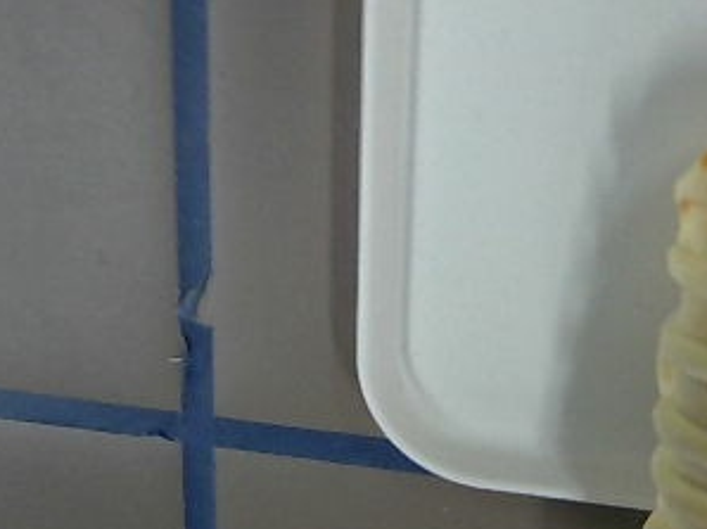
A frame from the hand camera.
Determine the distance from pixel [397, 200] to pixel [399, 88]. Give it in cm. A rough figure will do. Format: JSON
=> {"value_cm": 3}
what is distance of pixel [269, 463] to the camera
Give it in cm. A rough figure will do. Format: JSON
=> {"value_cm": 32}
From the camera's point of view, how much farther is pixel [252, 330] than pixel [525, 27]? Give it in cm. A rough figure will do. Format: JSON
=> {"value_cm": 5}
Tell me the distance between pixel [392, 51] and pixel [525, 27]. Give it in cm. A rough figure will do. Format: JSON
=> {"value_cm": 3}
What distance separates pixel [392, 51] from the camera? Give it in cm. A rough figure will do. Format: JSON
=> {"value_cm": 27}
